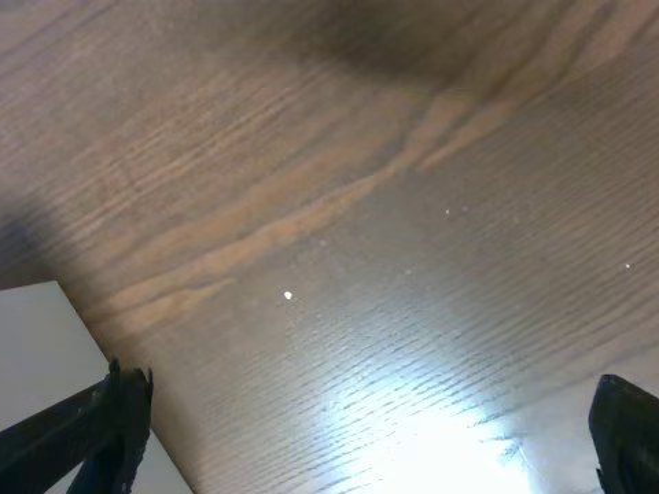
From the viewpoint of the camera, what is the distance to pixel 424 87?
269 mm

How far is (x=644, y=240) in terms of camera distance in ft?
0.824

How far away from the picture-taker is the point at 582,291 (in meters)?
0.260

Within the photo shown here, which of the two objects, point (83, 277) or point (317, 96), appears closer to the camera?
point (317, 96)

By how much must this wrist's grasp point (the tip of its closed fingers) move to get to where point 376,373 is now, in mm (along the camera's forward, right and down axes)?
(193, 23, 48)

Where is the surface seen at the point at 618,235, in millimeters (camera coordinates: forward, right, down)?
(254, 175, -7)

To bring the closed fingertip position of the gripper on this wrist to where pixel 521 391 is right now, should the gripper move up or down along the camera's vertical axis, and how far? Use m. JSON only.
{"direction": "down", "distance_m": 0.057}

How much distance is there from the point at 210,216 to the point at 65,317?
0.119 metres

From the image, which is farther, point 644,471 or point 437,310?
point 437,310

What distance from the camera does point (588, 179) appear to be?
0.255 metres

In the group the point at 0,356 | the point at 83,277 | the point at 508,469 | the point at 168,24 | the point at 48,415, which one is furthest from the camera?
the point at 83,277

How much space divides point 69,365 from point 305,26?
0.846ft

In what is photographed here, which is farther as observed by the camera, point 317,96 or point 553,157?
point 317,96

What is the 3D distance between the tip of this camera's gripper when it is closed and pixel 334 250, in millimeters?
195

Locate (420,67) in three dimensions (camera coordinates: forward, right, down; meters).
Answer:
(0.268, 0.056, -0.110)

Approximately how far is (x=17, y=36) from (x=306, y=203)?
229mm

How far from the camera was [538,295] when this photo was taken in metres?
0.265

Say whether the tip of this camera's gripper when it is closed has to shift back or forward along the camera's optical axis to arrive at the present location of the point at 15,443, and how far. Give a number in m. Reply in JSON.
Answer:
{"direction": "back", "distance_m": 0.028}

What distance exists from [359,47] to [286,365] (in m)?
0.209

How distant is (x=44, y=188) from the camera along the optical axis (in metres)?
0.322

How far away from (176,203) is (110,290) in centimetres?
7.7

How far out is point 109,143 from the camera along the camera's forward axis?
310 mm

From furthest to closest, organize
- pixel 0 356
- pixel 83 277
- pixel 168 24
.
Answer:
pixel 83 277, pixel 168 24, pixel 0 356

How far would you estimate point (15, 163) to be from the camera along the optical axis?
0.324m

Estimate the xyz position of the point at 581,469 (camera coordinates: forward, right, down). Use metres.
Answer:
(0.268, 0.160, 0.142)

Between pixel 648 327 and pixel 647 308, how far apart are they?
1.2 cm

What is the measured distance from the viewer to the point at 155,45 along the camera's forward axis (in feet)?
0.982
